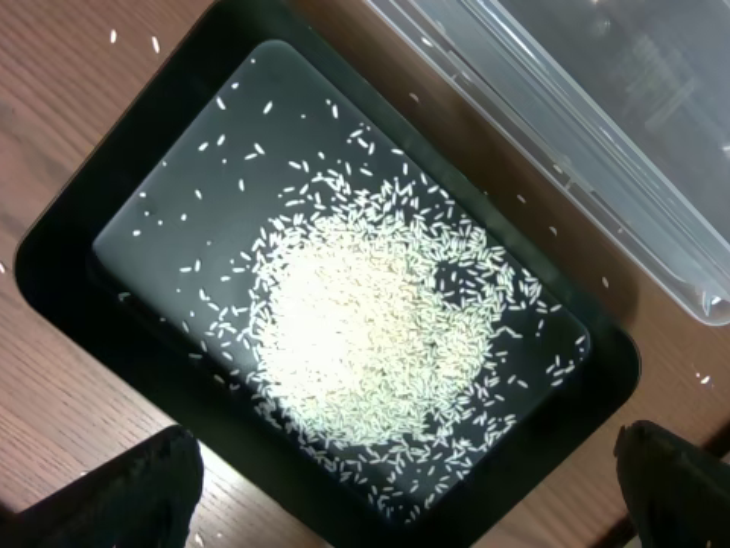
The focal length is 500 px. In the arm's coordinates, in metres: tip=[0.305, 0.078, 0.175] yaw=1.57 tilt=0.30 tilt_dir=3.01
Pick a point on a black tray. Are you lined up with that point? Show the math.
Black tray: pixel (58, 267)
Going straight down, the gripper lands at: (389, 284)
Error right in the picture ≈ -0.172 m
Error up in the picture ≈ 0.010 m
Picture right, in the arm's axes = (cos(yaw), sin(yaw)) = (cos(1.57), sin(1.57)) = (0.001, 1.000)
Picture up, in the arm's axes = (-sin(yaw), cos(yaw)) = (-1.000, 0.001)
Move = error right * picture right + error up * picture up = -0.172 * (0.001, 1.000) + 0.010 * (-1.000, 0.001) = (-0.010, -0.172) m
New position = tip + move = (0.305, 0.078) + (-0.010, -0.172) = (0.295, -0.094) m
Length of the move = sqrt((-0.010)^2 + (-0.172)^2) = 0.172 m
Lined up (within 0.02 m)? 0.172 >= 0.02, so no
